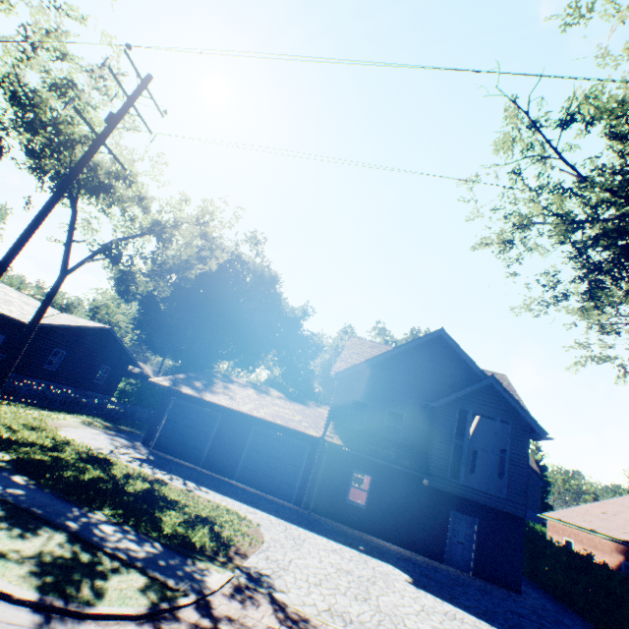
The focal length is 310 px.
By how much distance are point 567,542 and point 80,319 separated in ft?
136

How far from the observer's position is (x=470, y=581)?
1309cm

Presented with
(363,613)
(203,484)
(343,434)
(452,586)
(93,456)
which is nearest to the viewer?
(363,613)

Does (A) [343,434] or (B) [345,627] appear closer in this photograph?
(B) [345,627]

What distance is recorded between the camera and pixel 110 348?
29172mm

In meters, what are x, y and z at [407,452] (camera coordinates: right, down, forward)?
(4.72, 7.03, 16.00)

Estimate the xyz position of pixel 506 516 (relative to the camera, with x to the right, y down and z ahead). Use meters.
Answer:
(9.04, 9.51, 14.80)

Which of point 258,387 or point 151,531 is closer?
point 151,531

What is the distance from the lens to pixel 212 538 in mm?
8727

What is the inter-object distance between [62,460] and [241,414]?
8.74 metres

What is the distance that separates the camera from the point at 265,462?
1717 centimetres

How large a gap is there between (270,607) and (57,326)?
26.3 metres

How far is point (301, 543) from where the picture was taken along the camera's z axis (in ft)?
35.2

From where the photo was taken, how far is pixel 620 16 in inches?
342

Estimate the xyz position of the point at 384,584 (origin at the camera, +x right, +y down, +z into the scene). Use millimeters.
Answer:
(2156, 8277, 9648)

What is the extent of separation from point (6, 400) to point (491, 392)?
26.1m

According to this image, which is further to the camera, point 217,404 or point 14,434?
point 217,404

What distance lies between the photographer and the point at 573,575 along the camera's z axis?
14094 mm

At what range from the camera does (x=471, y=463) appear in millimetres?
22828

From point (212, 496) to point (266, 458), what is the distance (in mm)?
4787

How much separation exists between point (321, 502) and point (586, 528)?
52.6ft

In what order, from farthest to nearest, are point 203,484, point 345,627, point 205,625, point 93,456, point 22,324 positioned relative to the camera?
1. point 22,324
2. point 203,484
3. point 93,456
4. point 345,627
5. point 205,625

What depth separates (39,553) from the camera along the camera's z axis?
17.9 feet
